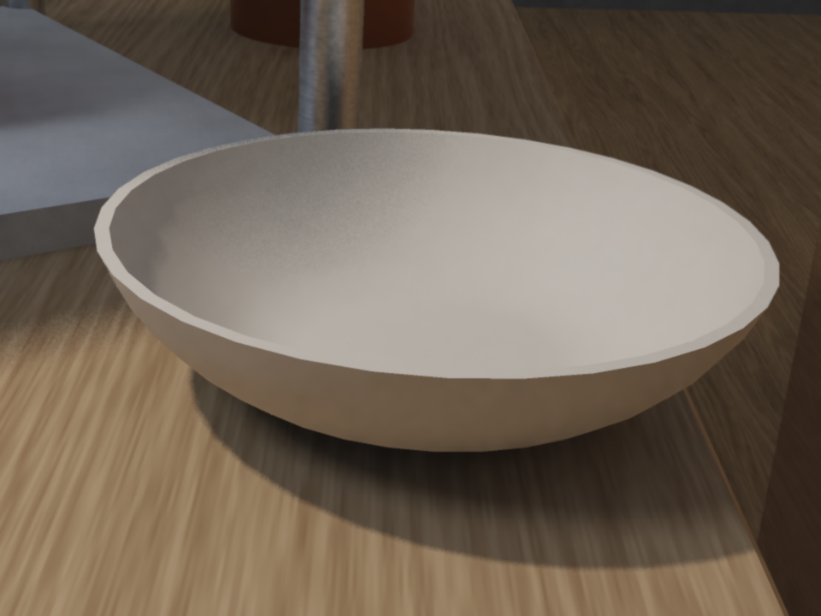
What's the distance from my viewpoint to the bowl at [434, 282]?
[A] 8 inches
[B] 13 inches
B
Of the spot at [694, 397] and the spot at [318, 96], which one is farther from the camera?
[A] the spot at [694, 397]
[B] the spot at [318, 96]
A
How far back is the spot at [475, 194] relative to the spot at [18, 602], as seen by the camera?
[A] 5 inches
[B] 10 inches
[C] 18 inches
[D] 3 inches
A
